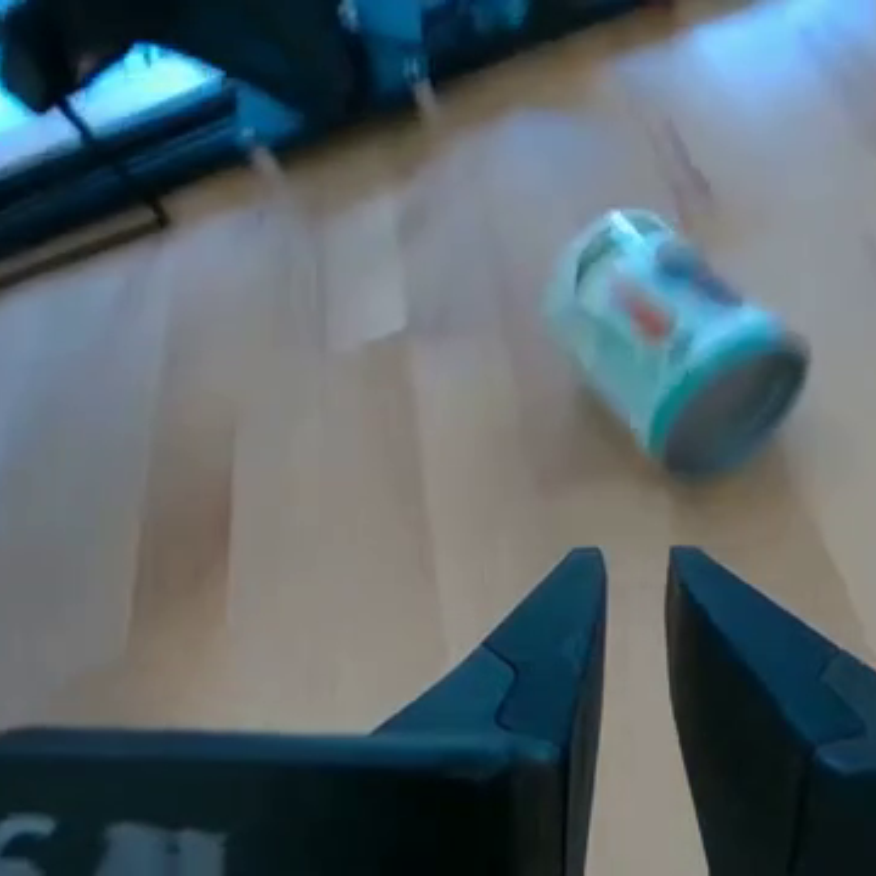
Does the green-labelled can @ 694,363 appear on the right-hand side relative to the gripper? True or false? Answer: true
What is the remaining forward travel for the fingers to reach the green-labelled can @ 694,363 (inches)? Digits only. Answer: 5.7
